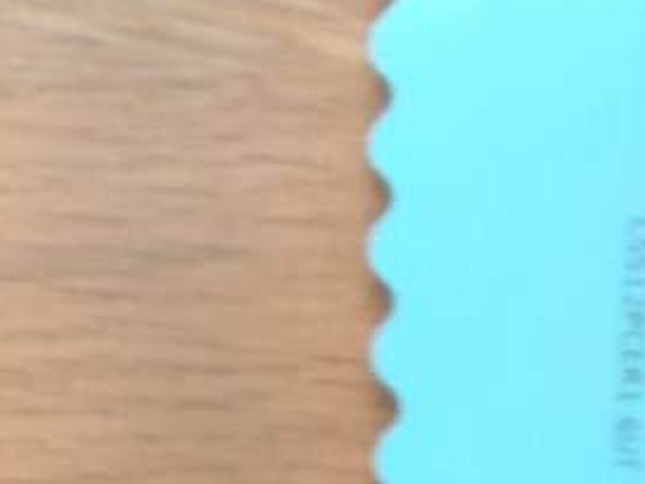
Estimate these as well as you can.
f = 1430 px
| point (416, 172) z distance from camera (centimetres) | 14.1 |
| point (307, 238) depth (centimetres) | 14.2 |
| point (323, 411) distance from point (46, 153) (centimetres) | 3.7 |
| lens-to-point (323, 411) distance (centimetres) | 14.1 |
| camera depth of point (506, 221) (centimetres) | 13.9 |
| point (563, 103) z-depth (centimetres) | 13.9 |
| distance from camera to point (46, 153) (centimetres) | 14.0 |
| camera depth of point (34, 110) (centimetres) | 14.1 |
